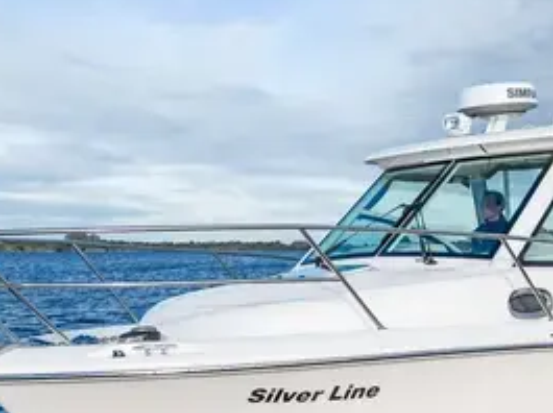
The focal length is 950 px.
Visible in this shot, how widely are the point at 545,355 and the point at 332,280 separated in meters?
1.58

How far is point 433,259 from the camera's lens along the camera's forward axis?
6.90 m

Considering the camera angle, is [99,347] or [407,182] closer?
[99,347]

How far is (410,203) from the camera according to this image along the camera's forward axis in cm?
748

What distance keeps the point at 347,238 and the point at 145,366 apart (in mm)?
2826

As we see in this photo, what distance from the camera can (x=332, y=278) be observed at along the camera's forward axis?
6.87 m

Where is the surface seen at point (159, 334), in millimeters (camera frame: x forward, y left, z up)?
(5919, 719, -797)

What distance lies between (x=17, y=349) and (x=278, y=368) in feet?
5.47

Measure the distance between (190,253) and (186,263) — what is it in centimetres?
4314

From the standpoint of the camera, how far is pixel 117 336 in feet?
20.5

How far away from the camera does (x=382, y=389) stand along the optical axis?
5.52 metres

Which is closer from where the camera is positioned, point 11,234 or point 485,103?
point 11,234

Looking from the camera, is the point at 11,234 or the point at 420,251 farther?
the point at 420,251

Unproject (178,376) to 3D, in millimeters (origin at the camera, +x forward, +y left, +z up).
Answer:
(5297, 542, -947)

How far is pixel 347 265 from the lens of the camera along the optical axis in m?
7.32

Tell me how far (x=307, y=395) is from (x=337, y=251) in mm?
2398

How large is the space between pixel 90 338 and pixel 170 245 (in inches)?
46.5

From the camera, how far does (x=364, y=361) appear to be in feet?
17.8

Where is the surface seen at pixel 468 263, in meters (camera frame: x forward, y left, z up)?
(6.65, -1.35, -0.41)

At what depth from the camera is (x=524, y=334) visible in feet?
18.9

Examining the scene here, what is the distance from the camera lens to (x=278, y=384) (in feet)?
17.7
